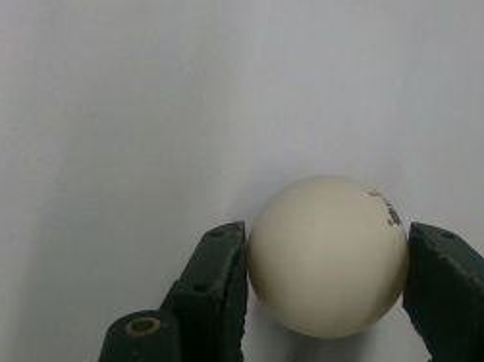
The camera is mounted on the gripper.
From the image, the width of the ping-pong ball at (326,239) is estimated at 3 cm.
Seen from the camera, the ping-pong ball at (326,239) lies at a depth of 8 cm.
